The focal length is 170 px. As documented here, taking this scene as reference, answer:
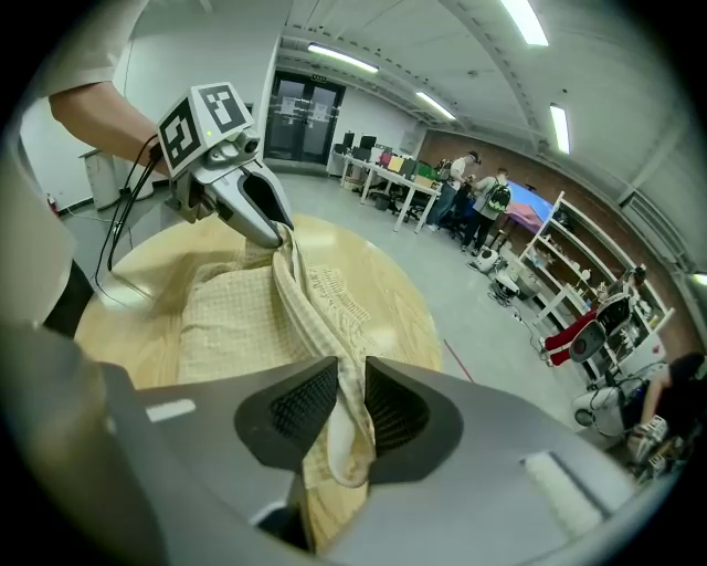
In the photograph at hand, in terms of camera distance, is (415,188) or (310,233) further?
(415,188)

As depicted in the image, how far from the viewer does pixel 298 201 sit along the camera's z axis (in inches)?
100.99

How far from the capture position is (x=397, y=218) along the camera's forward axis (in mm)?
3072

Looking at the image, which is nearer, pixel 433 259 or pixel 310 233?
pixel 310 233

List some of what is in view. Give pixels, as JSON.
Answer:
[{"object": "band", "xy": [333, 333]}]

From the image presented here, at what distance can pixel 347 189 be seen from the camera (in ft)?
12.435

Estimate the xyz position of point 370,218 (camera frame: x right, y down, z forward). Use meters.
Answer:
(0.270, -0.961, 2.713)

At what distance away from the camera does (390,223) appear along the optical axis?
9.024 ft

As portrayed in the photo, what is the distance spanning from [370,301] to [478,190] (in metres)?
3.210

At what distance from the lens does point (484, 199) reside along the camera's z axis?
2.193m

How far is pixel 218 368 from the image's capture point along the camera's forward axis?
0.407 feet

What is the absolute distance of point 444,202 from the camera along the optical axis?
272.8 centimetres

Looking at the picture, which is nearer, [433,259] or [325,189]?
[433,259]

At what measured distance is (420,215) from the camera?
10.844 ft

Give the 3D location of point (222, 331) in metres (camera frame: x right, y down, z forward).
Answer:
(-0.146, 0.061, 0.151)

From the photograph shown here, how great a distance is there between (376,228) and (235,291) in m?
2.444

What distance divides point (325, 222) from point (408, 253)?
1.859 metres

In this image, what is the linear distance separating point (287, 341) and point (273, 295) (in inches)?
2.26
